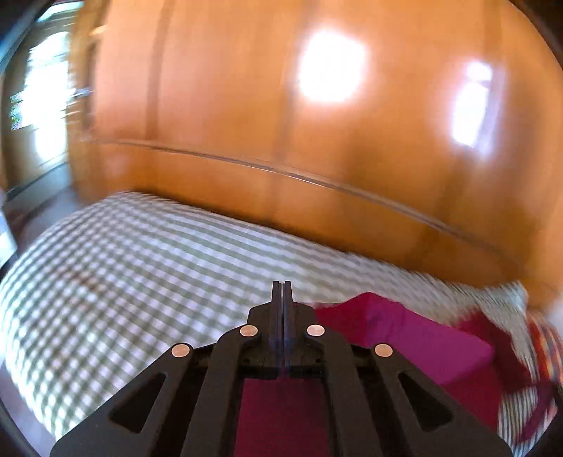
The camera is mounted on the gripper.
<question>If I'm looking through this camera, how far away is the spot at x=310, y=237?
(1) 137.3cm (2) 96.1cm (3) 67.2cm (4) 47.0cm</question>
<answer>4</answer>
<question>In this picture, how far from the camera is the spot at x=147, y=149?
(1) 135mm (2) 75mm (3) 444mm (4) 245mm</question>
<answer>3</answer>
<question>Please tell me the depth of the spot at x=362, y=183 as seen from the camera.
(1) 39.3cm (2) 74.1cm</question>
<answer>1</answer>
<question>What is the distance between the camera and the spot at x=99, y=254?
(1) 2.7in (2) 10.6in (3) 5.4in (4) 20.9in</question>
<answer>2</answer>
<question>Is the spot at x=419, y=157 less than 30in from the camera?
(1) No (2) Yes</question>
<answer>2</answer>
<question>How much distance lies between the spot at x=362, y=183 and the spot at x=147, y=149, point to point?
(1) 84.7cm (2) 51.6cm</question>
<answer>2</answer>
